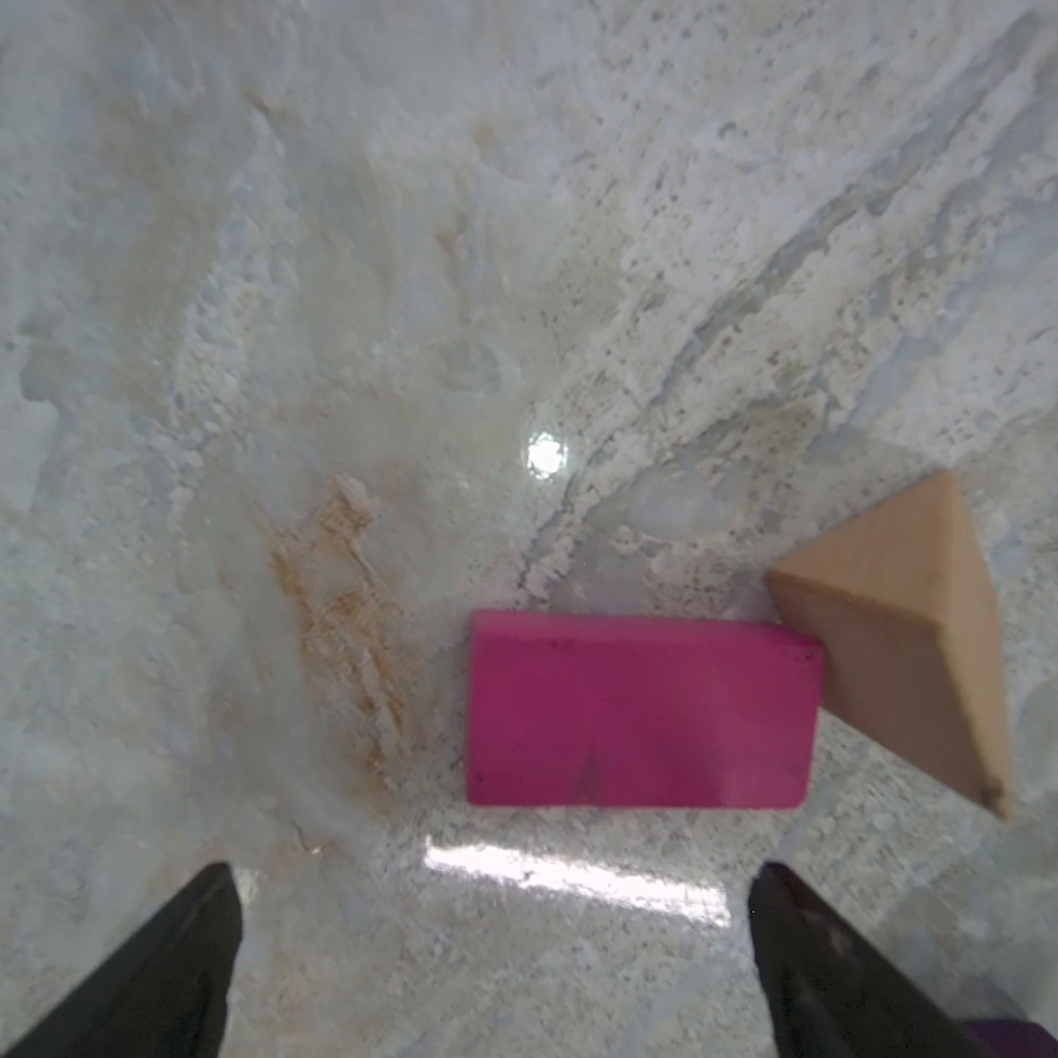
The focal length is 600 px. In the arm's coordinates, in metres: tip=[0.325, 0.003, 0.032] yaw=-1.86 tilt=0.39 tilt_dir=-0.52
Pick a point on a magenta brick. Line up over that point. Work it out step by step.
Magenta brick: at (622, 713)
Where the gripper would land: (490, 817)
Gap right in the picture ≈ 0.020 m
Gap up in the picture ≈ 0.024 m
Picture right, in the arm's axes = (cos(yaw), sin(yaw)) = (cos(-1.86), sin(-1.86)) = (-0.285, -0.958)
Picture up, in the arm's axes = (-sin(yaw), cos(yaw)) = (0.958, -0.285)
Move = gap right × picture right + gap up × picture up = 0.020 × (-0.285, -0.958) + 0.024 × (0.958, -0.285) = (0.017, -0.026) m
New position = tip + move = (0.325, 0.003) + (0.017, -0.026) = (0.342, -0.023) m
Length of the move = √(0.017² + (-0.026)²) = 0.031 m
Lined up before moving (within 0.02 m)? 0.031 ≥ 0.02, so no
